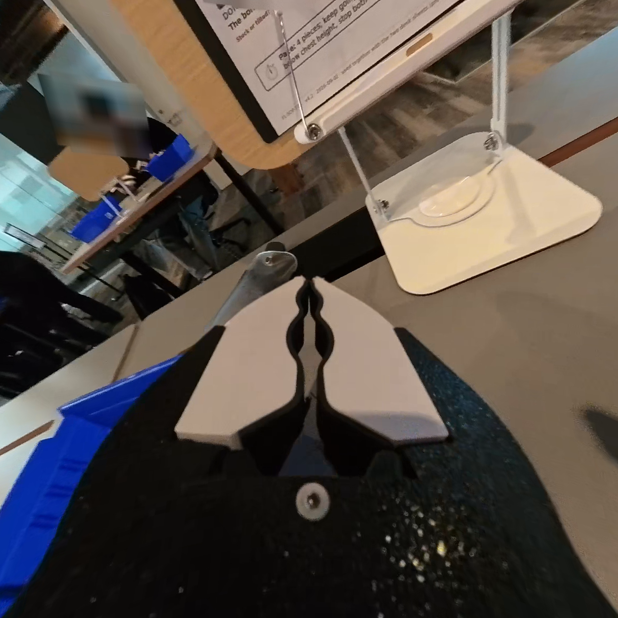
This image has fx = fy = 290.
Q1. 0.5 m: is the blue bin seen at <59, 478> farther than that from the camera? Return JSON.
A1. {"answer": false}

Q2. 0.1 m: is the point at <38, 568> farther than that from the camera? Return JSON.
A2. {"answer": false}

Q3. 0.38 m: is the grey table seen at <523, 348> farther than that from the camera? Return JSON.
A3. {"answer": false}

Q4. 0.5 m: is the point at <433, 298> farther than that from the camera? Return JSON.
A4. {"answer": false}

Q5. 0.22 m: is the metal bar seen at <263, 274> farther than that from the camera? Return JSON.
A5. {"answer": true}

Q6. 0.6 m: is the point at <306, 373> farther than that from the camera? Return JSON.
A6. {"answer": false}

